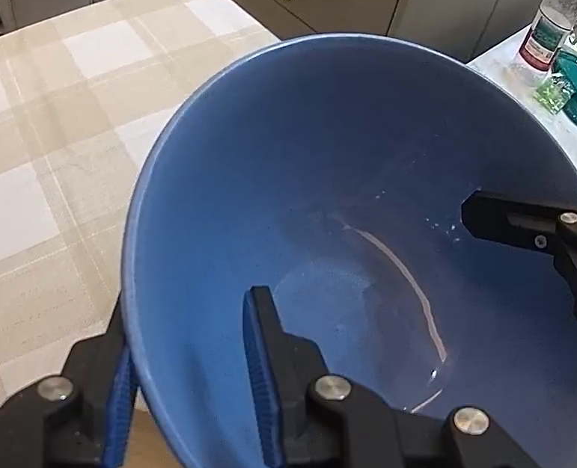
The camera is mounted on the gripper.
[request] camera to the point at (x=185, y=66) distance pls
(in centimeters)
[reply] 40.6
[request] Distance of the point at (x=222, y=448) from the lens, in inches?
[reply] 4.3
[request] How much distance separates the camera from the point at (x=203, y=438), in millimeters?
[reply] 103
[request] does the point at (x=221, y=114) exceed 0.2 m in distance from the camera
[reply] no
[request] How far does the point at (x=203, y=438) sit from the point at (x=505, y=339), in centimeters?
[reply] 13.1
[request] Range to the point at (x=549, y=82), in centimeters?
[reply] 68.6
